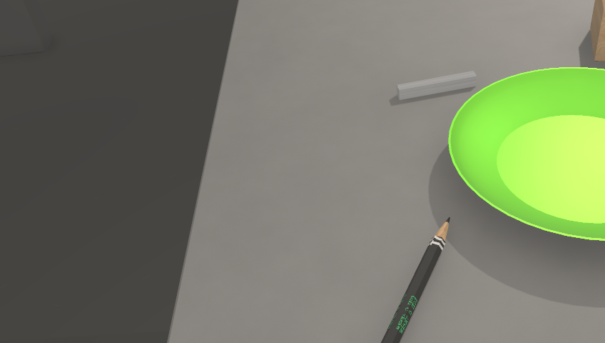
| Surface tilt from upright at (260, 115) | 90° |
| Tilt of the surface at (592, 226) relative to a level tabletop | 27° |
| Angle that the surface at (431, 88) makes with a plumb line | 0° |
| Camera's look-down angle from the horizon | 41° |
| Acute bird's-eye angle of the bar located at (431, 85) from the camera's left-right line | 8° |
